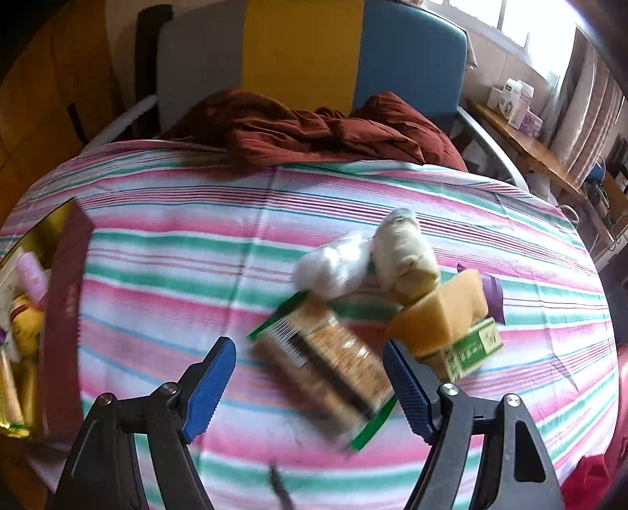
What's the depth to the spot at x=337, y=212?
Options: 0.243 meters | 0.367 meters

0.243 meters

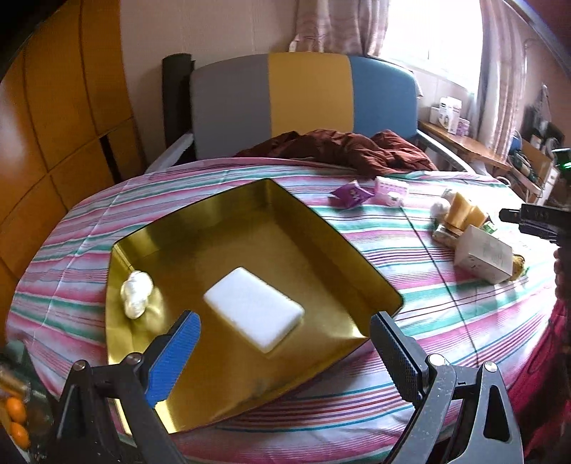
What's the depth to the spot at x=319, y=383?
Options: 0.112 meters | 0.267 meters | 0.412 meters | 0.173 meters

0.173 meters

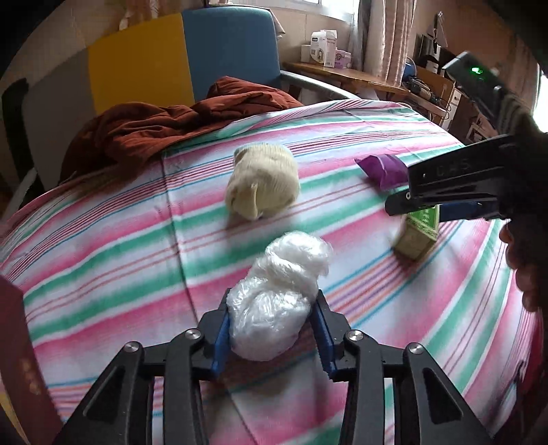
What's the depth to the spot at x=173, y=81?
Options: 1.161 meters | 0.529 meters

0.529 meters

